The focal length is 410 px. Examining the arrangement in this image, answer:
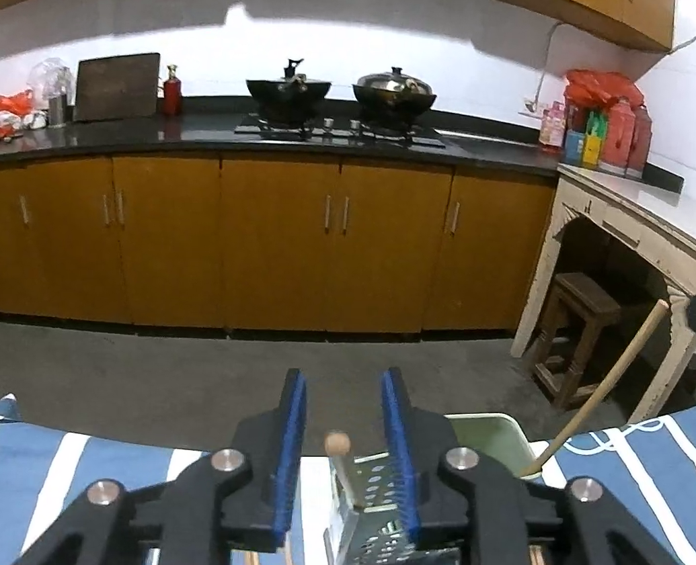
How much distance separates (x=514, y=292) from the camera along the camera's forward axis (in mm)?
1597

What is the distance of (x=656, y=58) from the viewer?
1.428 m

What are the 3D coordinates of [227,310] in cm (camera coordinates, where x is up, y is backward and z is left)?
(-10.3, -149.2, 44.8)

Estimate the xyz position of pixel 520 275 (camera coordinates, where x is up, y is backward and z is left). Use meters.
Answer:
(0.029, -1.553, -0.692)

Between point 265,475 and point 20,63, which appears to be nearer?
point 265,475

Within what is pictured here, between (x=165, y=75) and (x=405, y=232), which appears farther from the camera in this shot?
(x=165, y=75)

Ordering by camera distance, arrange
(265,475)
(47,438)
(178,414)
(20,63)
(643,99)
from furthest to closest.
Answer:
1. (643,99)
2. (20,63)
3. (178,414)
4. (47,438)
5. (265,475)

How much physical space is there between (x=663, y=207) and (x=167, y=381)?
1.715 meters

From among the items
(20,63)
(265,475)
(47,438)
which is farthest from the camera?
(20,63)

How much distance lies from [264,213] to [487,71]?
1.255 m

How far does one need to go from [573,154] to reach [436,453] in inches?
80.67

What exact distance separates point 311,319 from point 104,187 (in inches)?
35.35

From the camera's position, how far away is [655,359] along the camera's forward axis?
1392mm

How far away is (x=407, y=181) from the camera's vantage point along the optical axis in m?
1.322

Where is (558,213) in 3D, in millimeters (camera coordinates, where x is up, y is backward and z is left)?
(248, -1336, -758)

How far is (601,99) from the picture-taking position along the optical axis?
1543 millimetres

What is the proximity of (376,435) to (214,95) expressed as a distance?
4.927ft

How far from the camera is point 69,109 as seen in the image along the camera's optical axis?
58.74 inches

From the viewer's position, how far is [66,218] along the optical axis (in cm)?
122.1

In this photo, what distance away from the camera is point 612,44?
1.622 metres

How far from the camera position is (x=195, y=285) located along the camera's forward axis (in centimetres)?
142.1

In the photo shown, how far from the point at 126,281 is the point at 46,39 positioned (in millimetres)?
1326

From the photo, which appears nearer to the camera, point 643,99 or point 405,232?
point 405,232
